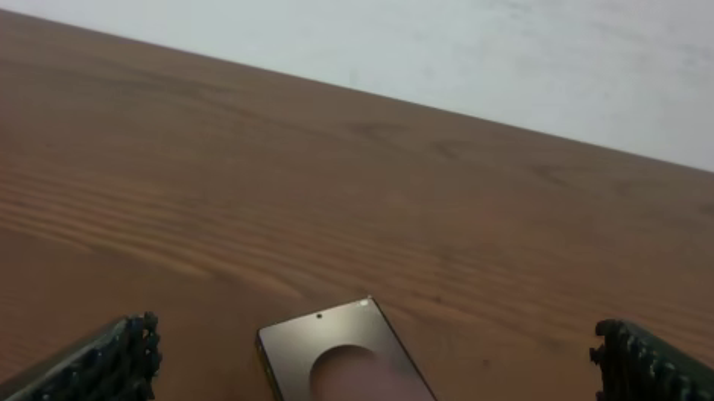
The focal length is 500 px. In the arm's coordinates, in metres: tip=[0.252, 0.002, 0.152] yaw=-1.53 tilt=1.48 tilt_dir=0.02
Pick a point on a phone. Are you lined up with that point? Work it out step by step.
Phone: pixel (357, 392)
Spot straight below the gripper: below the image
Gap right in the image ≈ 0.017 m
Gap up in the image ≈ 0.098 m
Image right, in the arm's axes = (cos(yaw), sin(yaw)) = (cos(-1.53), sin(-1.53)) = (0.041, -0.999)
Image up, in the arm's axes = (-sin(yaw), cos(yaw)) = (0.999, 0.041)
Move = gap right · image right + gap up · image up = 0.017 · (0.041, -0.999) + 0.098 · (0.999, 0.041) = (0.099, -0.013) m
Target = tip + move = (0.252, 0.002) + (0.099, -0.013) = (0.351, -0.011) m
Length of the move = √(0.099² + (-0.013)²) = 0.100 m
Lined up (within 0.02 m)? 0.100 ≥ 0.02, so no
